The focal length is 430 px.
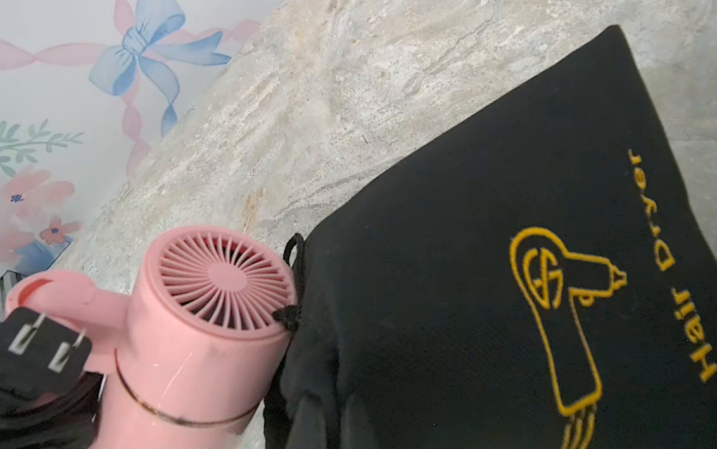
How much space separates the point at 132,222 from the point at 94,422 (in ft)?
1.095

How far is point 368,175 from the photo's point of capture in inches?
14.46

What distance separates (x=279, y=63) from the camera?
0.472 m

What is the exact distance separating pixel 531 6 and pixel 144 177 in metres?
0.446

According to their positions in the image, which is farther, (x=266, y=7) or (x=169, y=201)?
(x=266, y=7)

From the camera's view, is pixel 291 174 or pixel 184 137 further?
pixel 184 137

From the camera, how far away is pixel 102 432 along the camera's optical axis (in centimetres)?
18.5

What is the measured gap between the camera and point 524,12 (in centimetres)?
36.1

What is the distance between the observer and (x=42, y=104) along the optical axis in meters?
0.479

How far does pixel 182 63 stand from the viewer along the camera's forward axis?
21.41 inches

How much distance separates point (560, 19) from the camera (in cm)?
34.5

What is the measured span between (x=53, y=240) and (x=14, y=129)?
16.2 cm

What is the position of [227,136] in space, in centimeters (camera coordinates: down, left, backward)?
(-9.3, 14.8, -46.1)

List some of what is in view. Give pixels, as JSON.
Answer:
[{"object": "pink hair dryer", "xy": [191, 355]}, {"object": "limp black pouch", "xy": [481, 255]}]

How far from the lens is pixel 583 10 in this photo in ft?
1.113

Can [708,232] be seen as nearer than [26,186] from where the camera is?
Yes

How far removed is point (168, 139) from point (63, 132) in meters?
0.140

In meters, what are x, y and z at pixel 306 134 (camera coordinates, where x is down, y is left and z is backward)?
(-0.085, 0.053, -0.415)
